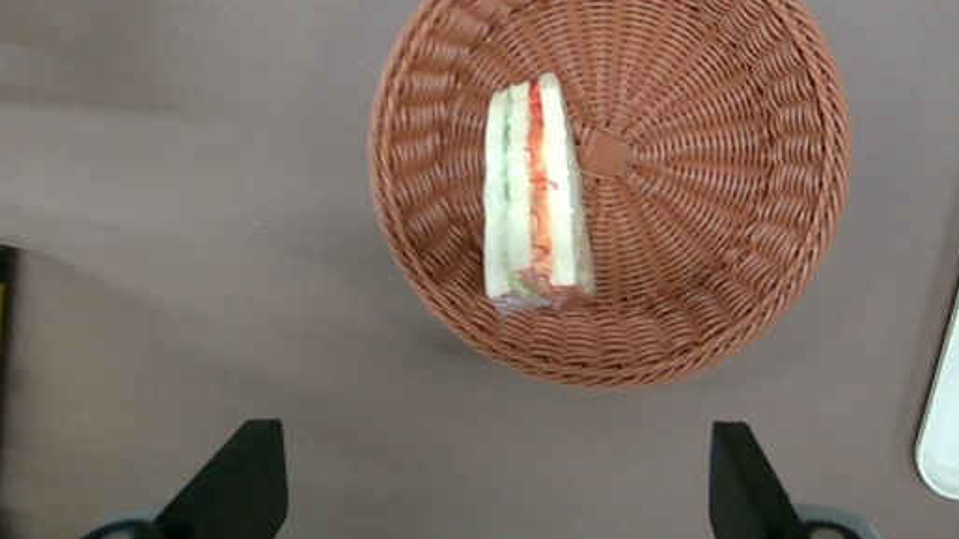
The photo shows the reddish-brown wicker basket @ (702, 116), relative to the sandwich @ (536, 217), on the right.
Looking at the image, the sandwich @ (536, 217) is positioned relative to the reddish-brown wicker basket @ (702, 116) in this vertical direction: down.
